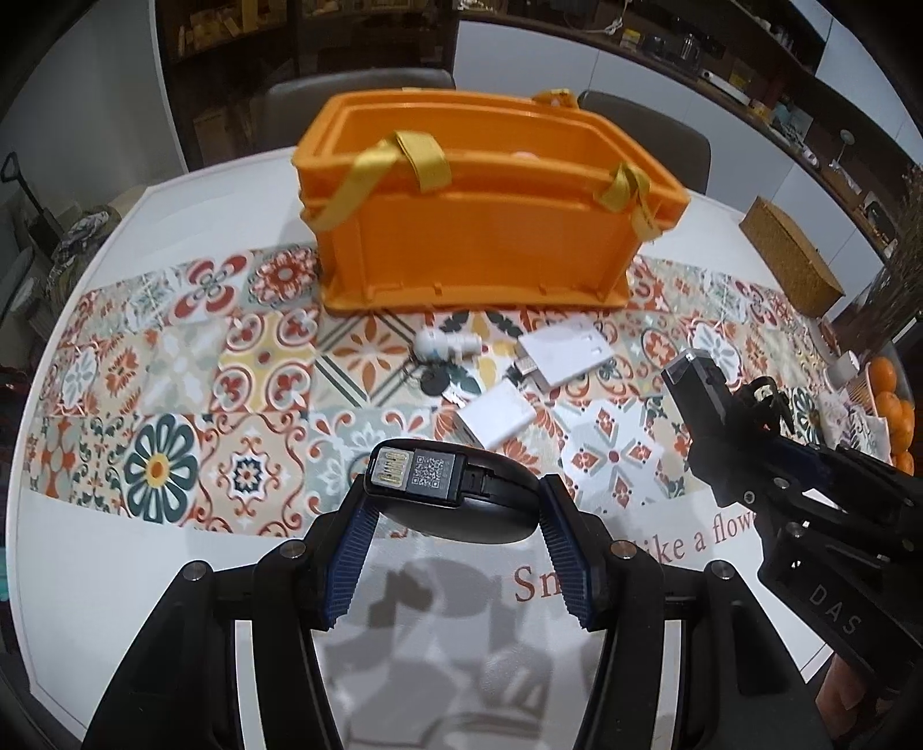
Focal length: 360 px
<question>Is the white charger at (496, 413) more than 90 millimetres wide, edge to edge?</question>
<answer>no</answer>
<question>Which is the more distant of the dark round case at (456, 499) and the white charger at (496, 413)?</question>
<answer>white charger</answer>
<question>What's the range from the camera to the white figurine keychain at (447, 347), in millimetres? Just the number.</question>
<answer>260</answer>
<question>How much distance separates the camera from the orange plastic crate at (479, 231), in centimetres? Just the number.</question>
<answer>23.6</answer>
